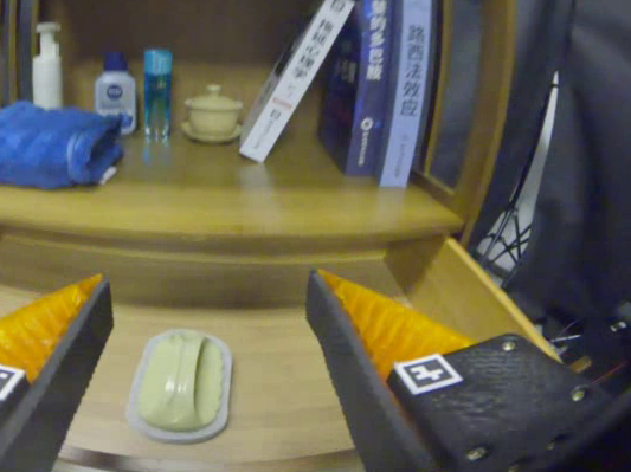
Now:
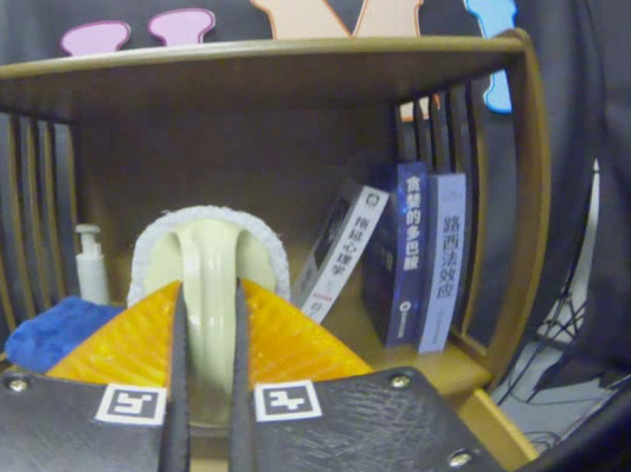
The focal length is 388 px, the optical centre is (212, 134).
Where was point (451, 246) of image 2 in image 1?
[415, 57]
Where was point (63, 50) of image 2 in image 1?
out of view
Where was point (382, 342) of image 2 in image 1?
[342, 170]
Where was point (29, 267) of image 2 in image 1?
out of view
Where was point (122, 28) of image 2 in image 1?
out of view
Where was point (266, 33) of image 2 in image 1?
out of view
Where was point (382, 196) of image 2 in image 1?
[348, 3]
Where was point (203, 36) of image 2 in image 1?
out of view
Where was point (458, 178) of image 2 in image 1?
out of view
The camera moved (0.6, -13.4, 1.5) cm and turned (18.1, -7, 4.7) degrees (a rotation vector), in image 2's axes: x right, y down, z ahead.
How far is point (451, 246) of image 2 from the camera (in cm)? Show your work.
Same point in image 1: (415, 57)
Lens distortion: too large to triangulate
Estimated depth: about 33.3 cm
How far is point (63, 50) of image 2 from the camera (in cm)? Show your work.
Same point in image 1: out of view, so can't triangulate
Estimated depth: about 74.5 cm
